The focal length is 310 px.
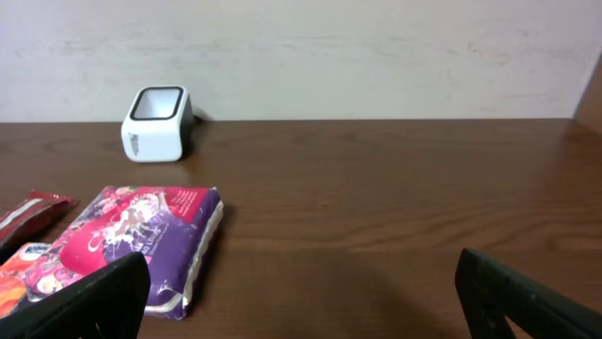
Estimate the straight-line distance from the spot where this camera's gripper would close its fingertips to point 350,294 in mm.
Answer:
201

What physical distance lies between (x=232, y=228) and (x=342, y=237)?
0.12 meters

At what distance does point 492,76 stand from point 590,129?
207mm

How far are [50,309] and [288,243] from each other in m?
0.27

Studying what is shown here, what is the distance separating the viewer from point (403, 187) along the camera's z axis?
1.346 feet

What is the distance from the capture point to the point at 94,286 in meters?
0.07

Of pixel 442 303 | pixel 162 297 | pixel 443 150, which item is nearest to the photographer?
pixel 162 297

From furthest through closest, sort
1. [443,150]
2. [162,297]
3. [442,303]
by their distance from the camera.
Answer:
[443,150] → [442,303] → [162,297]

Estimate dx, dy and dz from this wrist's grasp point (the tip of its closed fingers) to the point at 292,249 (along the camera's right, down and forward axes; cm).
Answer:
(-0.6, 5.0, 22.8)

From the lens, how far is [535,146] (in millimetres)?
501

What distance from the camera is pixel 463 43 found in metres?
0.51

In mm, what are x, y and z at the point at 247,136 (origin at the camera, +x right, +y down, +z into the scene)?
(-91, -58, 550)

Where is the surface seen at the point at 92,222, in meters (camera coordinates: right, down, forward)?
(-0.185, 0.049, 0.272)

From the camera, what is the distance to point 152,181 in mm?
434

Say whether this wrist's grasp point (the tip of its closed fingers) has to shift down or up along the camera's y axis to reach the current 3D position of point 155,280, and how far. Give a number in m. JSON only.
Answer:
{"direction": "down", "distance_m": 0.051}

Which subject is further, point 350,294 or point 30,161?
point 30,161

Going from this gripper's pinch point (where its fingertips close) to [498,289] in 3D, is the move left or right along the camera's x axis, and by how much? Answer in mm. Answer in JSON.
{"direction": "right", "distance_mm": 51}

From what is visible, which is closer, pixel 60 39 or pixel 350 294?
pixel 350 294

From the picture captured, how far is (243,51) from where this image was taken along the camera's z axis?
524mm

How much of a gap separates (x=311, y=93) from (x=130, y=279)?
50.8 centimetres

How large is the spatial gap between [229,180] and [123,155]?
0.659 feet

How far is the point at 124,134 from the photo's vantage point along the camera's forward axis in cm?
43.6

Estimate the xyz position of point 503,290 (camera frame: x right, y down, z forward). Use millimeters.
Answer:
(50, 30, 74)

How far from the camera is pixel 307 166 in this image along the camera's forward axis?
45.8cm

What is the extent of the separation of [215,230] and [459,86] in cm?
48.7

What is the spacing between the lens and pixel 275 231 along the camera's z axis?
34.5cm
